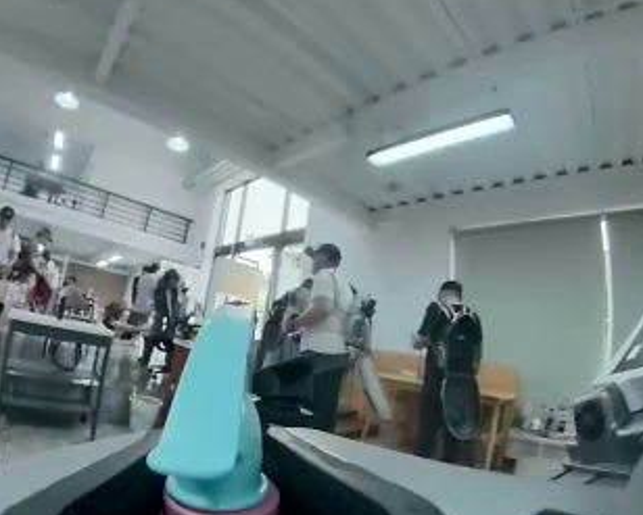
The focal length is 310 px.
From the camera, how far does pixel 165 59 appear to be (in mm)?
2084

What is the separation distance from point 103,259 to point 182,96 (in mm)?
2992

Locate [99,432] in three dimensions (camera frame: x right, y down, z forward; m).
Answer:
(-1.522, 1.317, 1.700)

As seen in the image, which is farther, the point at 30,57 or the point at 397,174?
the point at 397,174

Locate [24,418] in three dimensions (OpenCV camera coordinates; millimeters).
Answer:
(-1939, 1146, 1350)

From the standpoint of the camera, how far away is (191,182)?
15.024ft

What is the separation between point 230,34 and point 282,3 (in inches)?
17.75

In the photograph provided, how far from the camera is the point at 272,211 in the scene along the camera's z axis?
5.409m

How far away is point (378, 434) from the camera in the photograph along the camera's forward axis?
356.6 cm

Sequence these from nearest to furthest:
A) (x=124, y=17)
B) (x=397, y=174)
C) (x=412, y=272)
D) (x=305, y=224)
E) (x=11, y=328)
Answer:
1. (x=11, y=328)
2. (x=124, y=17)
3. (x=397, y=174)
4. (x=412, y=272)
5. (x=305, y=224)

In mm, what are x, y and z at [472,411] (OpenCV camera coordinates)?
(1190, 1107, 2294)

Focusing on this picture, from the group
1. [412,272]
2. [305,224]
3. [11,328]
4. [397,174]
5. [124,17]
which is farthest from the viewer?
[305,224]

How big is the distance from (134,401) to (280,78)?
112.52 inches

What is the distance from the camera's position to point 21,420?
1317mm

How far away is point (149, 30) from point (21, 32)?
3.620 feet

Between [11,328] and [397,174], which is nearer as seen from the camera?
[11,328]

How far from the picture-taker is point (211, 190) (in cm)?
495.3

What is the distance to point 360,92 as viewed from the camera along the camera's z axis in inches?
100.19

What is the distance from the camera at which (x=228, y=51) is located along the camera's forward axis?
2.089m

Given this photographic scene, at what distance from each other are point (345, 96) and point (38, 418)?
3.509m

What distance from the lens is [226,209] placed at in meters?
5.118

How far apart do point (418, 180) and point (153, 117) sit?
299.1 cm

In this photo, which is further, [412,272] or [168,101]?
[412,272]
